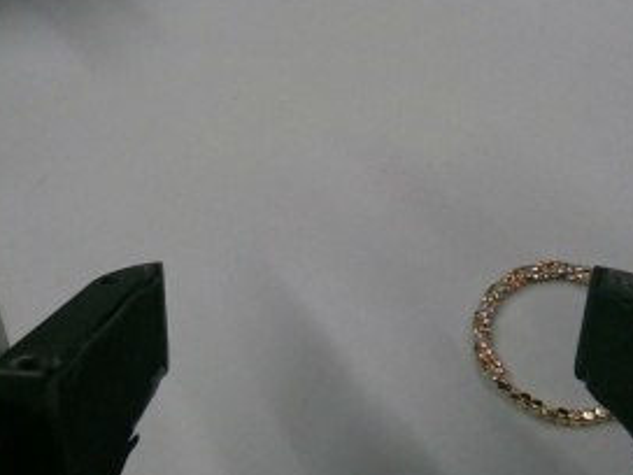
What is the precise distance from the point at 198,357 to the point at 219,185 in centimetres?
6.7

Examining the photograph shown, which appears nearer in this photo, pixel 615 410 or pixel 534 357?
pixel 615 410

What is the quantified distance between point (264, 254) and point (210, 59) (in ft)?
0.39

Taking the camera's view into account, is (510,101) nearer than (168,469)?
No

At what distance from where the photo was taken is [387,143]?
0.18m

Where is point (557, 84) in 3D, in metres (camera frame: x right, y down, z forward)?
(0.084, -0.053, 0.176)

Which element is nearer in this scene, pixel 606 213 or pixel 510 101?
pixel 606 213

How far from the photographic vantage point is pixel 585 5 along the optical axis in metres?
0.20

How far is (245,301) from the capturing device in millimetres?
157

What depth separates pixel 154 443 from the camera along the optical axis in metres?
0.14

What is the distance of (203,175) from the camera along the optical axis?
0.19 m

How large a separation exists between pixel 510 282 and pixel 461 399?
0.117 feet

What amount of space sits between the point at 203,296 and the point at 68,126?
128mm

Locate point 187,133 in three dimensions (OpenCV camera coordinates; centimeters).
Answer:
(-5.3, -4.3, 21.0)

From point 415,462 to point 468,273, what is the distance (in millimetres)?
54

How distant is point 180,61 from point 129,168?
0.07 m

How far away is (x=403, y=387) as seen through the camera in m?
0.13

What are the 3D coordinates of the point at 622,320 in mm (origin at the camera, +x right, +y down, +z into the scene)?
(49, 13, 81)

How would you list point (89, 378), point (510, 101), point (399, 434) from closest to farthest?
point (89, 378), point (399, 434), point (510, 101)

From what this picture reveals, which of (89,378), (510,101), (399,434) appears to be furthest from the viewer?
(510,101)

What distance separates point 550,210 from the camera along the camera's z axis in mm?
149

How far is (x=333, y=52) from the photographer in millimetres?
217

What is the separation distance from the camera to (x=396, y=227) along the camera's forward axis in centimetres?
15.9
